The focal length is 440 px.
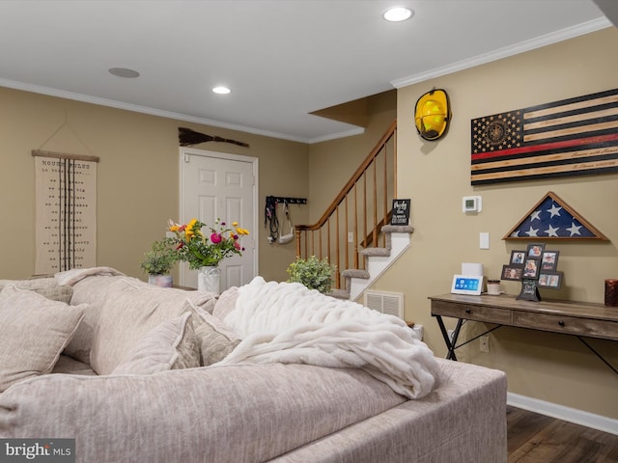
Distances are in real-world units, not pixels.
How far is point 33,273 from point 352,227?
135 inches

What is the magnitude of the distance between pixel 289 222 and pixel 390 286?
2.36m

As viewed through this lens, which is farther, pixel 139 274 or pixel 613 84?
pixel 139 274

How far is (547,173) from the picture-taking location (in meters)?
2.94

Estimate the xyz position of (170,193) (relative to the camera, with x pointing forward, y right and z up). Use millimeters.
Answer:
(4777, -1502, 413)

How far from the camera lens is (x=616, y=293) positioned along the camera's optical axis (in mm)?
2594

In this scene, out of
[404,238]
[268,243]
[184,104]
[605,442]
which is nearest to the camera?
[605,442]

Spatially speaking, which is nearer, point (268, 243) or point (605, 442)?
point (605, 442)

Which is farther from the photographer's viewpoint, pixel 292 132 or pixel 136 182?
pixel 292 132

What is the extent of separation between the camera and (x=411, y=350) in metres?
1.09

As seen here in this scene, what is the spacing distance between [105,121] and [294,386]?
4192 millimetres

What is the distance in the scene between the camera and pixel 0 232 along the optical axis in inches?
148

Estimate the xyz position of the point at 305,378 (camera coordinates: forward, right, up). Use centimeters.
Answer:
(96, -1, -32)

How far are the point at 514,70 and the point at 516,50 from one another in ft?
0.44

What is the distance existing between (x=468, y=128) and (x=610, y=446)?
224 cm

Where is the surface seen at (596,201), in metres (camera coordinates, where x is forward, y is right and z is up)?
(2.75, 1.79, 0.19)

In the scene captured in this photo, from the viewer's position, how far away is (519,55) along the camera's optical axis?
10.2 ft

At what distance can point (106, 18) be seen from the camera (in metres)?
2.69

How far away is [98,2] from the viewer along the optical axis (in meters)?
2.49

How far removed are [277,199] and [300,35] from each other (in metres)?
3.01

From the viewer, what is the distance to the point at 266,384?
88 centimetres

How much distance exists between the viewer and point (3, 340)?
6.01 ft

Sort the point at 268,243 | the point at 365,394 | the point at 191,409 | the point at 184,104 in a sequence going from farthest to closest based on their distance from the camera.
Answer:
the point at 268,243, the point at 184,104, the point at 365,394, the point at 191,409
